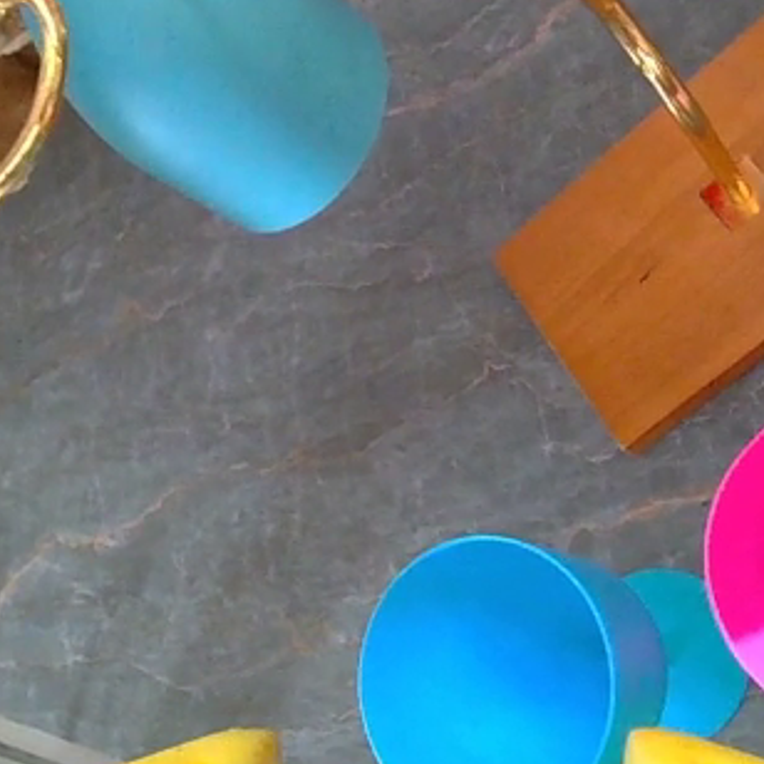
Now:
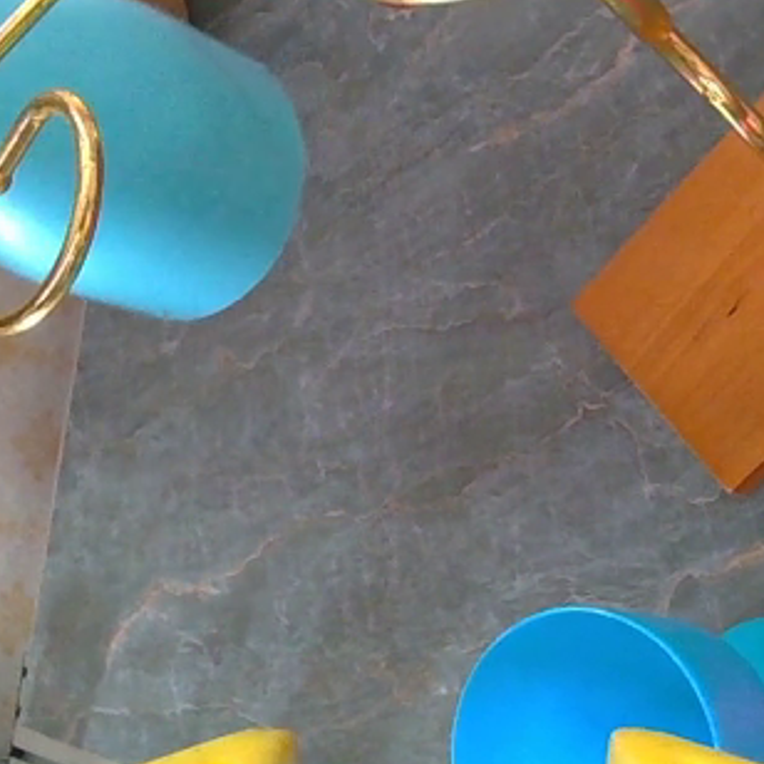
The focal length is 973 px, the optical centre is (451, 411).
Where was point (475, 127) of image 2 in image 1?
[394, 92]
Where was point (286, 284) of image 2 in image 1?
[197, 237]
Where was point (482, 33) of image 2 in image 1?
[405, 0]
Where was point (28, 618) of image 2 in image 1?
out of view
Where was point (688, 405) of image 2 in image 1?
[590, 366]
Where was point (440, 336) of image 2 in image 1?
[351, 294]
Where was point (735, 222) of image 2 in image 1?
[641, 194]
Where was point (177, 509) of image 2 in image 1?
[74, 460]
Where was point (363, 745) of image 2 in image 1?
[259, 694]
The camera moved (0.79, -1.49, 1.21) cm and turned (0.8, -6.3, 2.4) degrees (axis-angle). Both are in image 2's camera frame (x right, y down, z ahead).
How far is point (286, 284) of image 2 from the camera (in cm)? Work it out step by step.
Same point in image 1: (197, 237)
Lens distortion: small
With the camera's turn undone = (197, 237) rotated by (-0.8, 6.3, -2.4) degrees = (302, 263)
Shift in y = 263 − 284 = -21 px
Pixels from centre = 263 − 411 = -148 px
Depth = (focal length × move down − pixels from centre × move ahead) / shift = (973 × (-1.49) − (-148) × 1.21) / (-21) = (-1449.77 − (-179.08)) / (-21) = -1270.69 / (-21) = 60.5 cm
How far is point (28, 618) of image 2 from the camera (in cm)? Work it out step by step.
Same point in image 1: out of view, so can't triangulate
Estimated depth ≈ 79.3 cm
